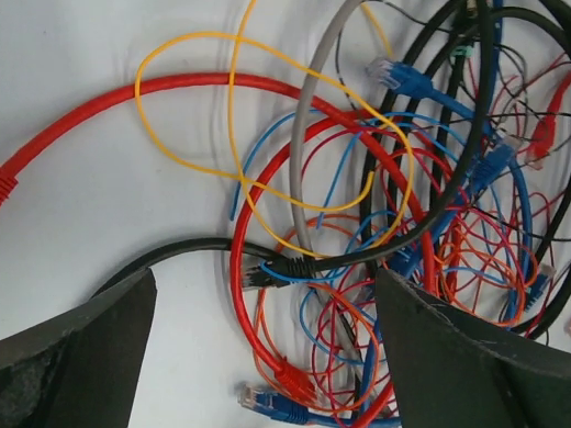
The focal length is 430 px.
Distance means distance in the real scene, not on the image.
How far off is the spot at column 198, row 423 from the spot at column 80, row 273? Answer: roughly 11.0 centimetres
distance camera the spot at column 309, row 292 Answer: Maybe 24.3 centimetres.
What's nearer the camera in this picture, the spot at column 202, row 86 or the spot at column 286, row 353? Answer: The spot at column 202, row 86, by the look of it.
How distant is the spot at column 11, row 187 from the spot at column 309, row 292? Answer: About 15.5 centimetres.
I want to know how far the spot at column 286, row 353 is from the spot at column 202, row 86. Answer: Looks like 15.7 centimetres.
Figure out whether the spot at column 70, row 302 or the spot at column 11, row 187 is nearer the camera. Answer: I'd say the spot at column 11, row 187.
